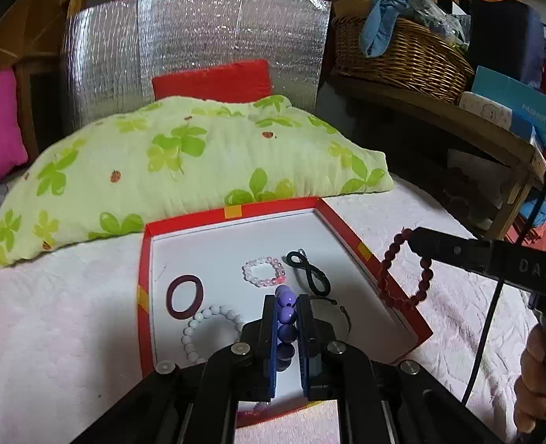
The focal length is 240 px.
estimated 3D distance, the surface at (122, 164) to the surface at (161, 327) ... 0.248 m.
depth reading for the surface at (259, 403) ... 0.155 m.
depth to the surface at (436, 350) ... 0.196 m.
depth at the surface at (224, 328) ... 0.212 m.
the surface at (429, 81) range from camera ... 0.488 m.
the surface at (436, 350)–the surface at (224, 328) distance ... 0.235 m.
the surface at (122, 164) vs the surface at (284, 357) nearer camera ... The surface at (284, 357).
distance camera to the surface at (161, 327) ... 0.206 m.
